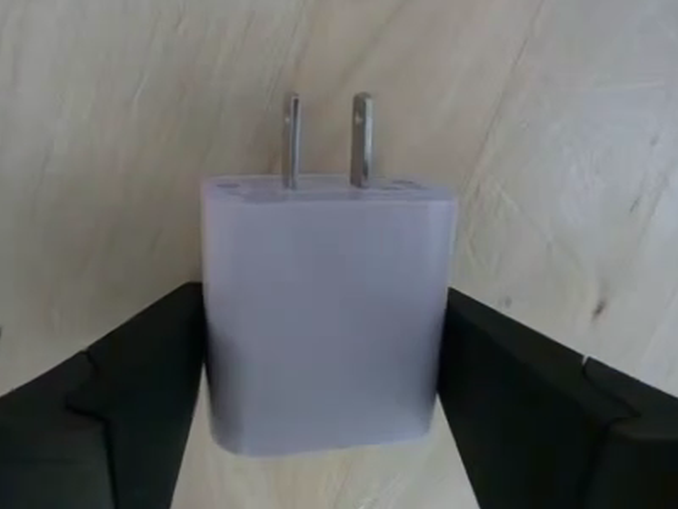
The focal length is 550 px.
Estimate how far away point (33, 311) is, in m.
0.10
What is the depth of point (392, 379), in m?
0.09
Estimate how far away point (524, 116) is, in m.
0.11
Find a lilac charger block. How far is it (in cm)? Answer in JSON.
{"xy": [327, 250], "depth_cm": 8.4}
